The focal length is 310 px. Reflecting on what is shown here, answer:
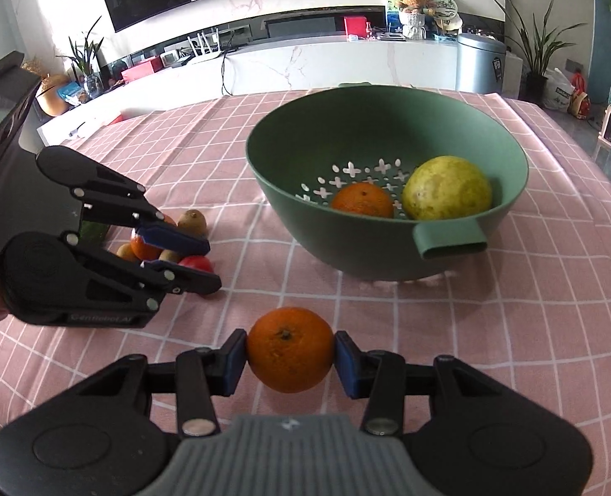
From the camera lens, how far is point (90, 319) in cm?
12.0

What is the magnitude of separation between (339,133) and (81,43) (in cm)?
240.2

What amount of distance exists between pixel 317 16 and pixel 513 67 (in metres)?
1.150

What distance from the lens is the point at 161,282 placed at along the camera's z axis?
163mm

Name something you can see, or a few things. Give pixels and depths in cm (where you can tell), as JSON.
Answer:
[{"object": "small orange mandarin", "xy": [143, 246]}, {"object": "dark stem scar", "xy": [285, 334], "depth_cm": 12.5}, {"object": "large yellow-green pomelo-like fruit", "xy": [448, 189], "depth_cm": 18.8}, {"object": "pink checked tablecloth", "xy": [421, 316], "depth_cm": 18.9}, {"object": "sage-green plastic colander bowl", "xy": [279, 150], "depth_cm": 24.6}]

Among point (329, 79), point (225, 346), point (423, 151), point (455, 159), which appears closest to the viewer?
point (225, 346)

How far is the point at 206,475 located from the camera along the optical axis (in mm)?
38

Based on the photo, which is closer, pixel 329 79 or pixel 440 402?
pixel 440 402

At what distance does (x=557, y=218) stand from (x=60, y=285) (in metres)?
0.381

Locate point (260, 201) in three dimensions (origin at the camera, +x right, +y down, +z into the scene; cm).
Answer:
(-4.2, -4.3, 28.8)

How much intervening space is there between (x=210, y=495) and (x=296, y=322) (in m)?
0.095

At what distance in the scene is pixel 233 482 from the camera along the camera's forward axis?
0.037 meters

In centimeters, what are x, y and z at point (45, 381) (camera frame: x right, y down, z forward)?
(-22.0, 11.1, 17.6)

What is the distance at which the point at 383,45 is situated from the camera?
1.318 meters

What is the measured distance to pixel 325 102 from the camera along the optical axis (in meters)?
0.263

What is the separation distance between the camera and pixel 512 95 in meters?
1.334

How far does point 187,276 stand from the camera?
187 millimetres

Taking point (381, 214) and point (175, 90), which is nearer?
point (381, 214)
